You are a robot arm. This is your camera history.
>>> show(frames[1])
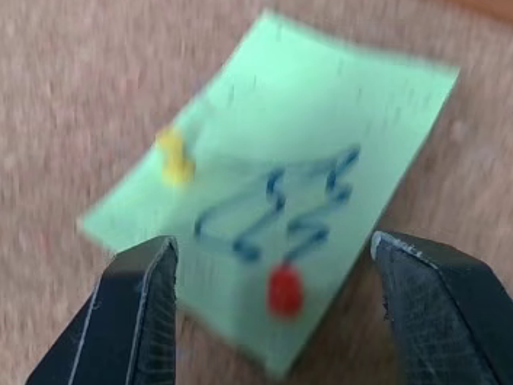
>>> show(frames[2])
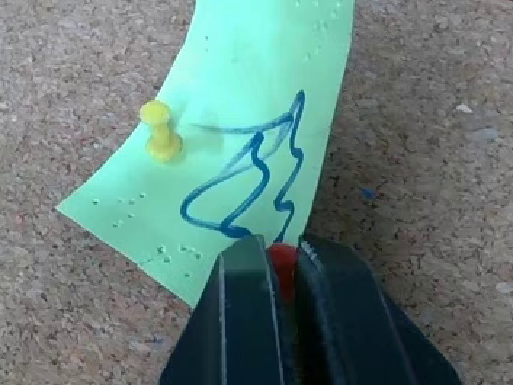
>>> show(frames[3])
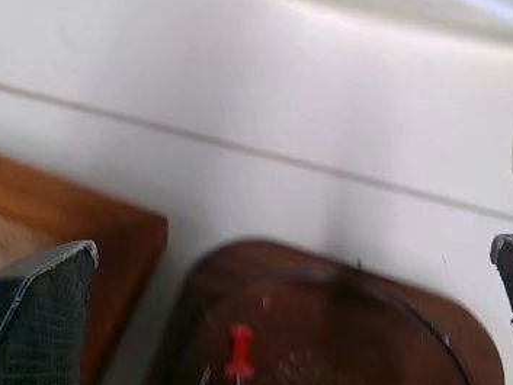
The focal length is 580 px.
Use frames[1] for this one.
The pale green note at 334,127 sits 14 centimetres from the camera.
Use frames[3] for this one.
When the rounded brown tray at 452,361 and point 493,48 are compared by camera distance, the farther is point 493,48.
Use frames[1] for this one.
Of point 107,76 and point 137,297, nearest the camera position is point 137,297.
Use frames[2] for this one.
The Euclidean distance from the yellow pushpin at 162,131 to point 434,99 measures 6 centimetres.
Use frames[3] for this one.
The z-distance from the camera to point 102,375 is 15 centimetres.
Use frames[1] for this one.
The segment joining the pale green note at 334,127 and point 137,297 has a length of 7 centimetres.
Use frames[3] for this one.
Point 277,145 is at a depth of 21 centimetres.
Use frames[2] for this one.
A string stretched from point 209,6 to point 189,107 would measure 2 centimetres.
